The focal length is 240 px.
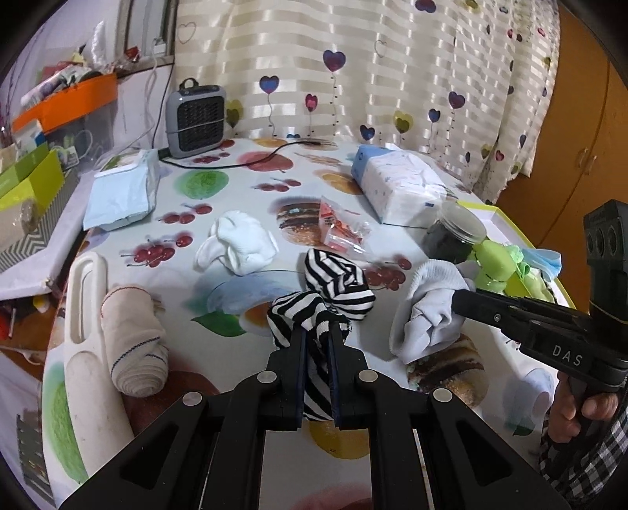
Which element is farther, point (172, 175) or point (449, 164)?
point (449, 164)

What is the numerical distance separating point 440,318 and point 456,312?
20 millimetres

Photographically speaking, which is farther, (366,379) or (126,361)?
(126,361)

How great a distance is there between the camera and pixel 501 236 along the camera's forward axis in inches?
14.16

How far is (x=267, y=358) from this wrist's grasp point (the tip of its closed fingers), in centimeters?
5.9

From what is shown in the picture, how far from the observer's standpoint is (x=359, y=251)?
24.7 centimetres

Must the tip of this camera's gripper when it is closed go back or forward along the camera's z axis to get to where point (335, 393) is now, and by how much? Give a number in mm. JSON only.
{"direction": "back", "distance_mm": 59}

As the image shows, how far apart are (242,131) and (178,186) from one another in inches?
11.26

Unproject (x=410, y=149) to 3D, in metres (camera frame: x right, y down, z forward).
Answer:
(0.319, -0.384, 0.679)

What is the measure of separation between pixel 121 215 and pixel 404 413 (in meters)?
0.294

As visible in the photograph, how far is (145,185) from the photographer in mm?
211

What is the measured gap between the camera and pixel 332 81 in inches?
19.65

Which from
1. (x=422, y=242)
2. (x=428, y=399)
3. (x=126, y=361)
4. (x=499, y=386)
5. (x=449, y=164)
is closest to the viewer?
(x=428, y=399)

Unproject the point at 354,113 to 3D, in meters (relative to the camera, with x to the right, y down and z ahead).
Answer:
(0.115, -0.427, 0.571)

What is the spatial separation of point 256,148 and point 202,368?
412mm

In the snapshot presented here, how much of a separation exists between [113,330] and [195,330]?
0.228 ft

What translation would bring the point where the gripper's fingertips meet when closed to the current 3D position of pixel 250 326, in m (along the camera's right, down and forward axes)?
(-0.049, 0.012, 0.051)

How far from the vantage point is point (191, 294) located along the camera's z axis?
0.191 meters

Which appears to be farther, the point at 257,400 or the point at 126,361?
the point at 126,361

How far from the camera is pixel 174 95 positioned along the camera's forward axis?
27.5 cm

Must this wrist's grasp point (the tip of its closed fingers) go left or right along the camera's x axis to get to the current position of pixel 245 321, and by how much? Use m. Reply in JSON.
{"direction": "left", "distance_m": 0.054}

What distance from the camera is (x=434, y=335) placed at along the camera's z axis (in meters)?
0.151

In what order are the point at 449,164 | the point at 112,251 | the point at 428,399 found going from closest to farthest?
the point at 428,399
the point at 112,251
the point at 449,164

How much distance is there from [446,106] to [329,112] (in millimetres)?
431

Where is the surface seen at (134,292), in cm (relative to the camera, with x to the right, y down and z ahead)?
(-12.9, 1.8, 14.0)

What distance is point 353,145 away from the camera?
0.519m

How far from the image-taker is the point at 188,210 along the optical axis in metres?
0.266
